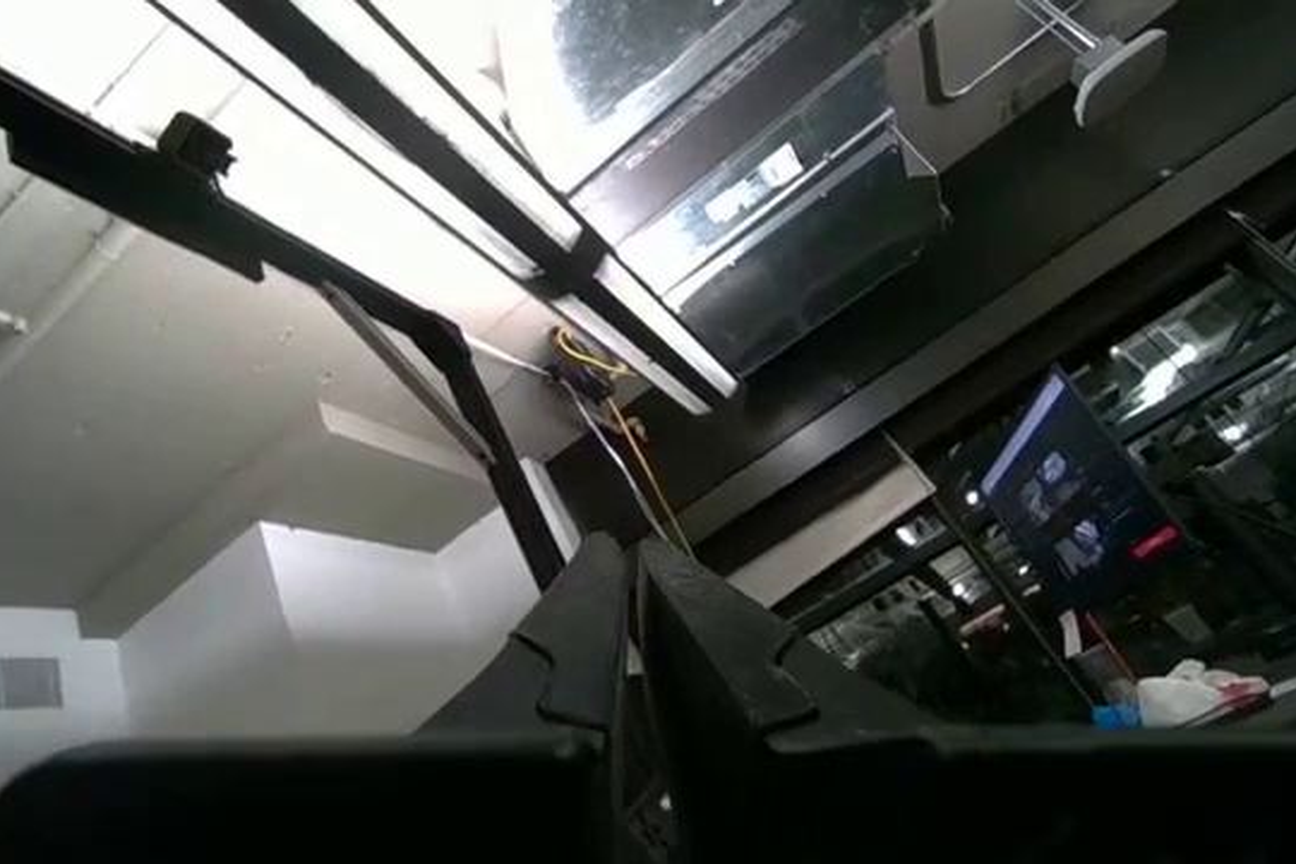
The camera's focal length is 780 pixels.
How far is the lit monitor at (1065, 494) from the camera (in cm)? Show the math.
Physical span ≈ 30.8 cm
Endpoints: (1014, 427), (1129, 578)
Span in pixels = √((1129 − 1014)² + (578 − 427)²) = 190 px
Depth = focal length × physical span / span in pixels = 780 × 30.8 / 190 = 126.4 cm
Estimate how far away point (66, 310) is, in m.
2.332
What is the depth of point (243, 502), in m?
3.379
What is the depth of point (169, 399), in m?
2.820
